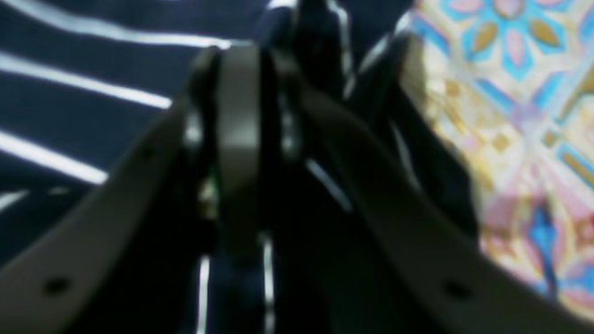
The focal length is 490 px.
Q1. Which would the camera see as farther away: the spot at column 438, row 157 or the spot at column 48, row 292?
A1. the spot at column 438, row 157

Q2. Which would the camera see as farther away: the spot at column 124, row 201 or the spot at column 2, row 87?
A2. the spot at column 2, row 87

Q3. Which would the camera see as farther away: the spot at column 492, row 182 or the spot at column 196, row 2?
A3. the spot at column 492, row 182

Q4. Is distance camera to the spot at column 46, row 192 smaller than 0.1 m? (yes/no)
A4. no

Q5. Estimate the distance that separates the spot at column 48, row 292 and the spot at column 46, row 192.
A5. approximately 0.136 m

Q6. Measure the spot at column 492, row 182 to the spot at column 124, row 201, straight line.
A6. approximately 0.195 m

